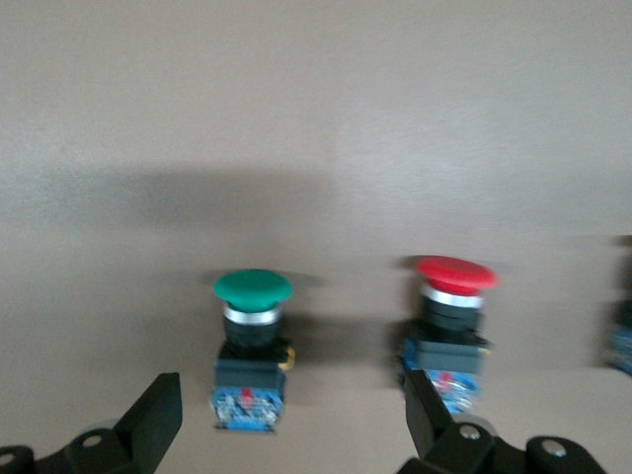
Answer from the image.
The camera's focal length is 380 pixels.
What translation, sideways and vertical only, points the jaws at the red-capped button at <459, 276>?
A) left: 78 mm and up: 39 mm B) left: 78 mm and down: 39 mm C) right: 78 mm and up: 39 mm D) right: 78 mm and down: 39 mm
C)

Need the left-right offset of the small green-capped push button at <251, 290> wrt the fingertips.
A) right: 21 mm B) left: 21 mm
B)

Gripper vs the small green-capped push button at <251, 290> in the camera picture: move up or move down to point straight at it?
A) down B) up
B)

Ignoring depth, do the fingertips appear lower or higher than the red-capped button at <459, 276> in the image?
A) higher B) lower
B)

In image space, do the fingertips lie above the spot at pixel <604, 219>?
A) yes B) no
B)

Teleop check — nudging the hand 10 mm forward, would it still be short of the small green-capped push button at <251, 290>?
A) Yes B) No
A)

